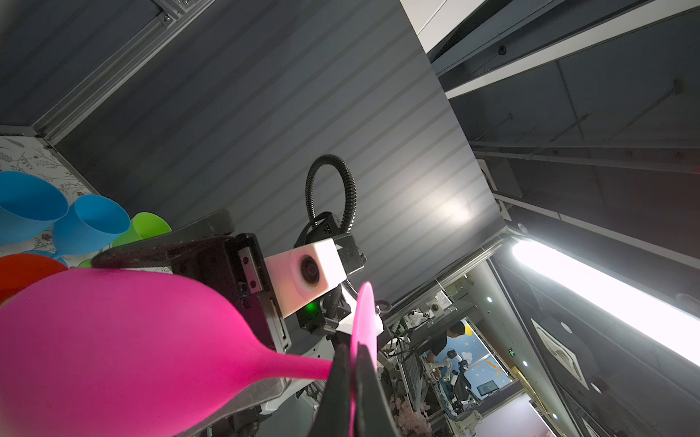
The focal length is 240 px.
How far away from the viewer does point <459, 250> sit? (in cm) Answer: 85.4 cm
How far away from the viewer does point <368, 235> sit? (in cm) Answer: 80.5 cm
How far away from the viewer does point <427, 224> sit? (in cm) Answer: 81.5 cm
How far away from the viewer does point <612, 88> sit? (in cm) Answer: 210.3 cm
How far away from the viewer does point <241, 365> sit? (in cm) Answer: 11.3 cm
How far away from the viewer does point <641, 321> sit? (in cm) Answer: 47.5 cm
